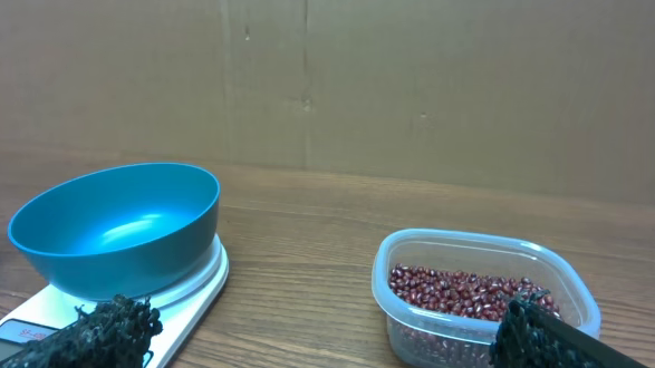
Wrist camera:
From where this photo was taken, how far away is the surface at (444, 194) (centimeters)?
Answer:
56.7 centimeters
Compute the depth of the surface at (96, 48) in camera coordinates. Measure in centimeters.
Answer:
64.6 centimeters
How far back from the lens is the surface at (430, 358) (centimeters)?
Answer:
26.8 centimeters
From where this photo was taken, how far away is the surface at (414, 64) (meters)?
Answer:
0.546 meters
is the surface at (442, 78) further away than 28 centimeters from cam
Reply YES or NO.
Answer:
YES
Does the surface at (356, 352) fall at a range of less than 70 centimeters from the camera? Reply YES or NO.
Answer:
YES
